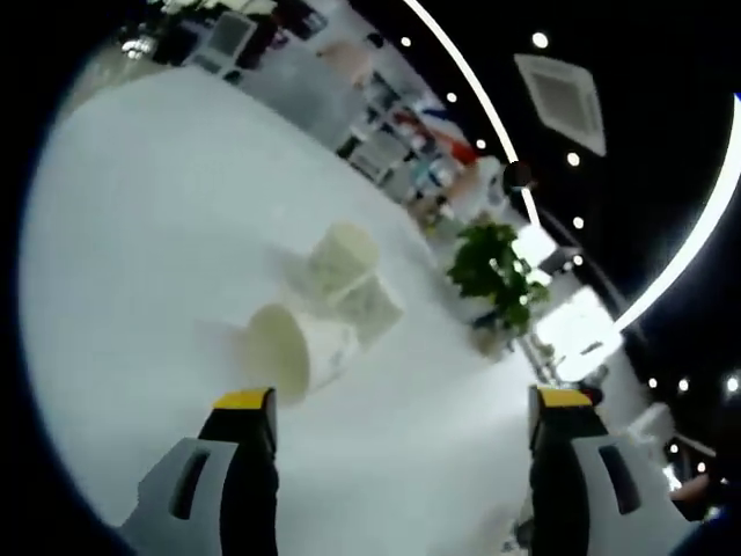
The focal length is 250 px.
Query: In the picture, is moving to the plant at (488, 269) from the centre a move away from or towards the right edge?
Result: towards
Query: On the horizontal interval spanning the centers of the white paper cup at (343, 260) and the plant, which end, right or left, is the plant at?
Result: right
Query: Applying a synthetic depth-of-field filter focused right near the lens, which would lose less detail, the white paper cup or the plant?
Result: the white paper cup
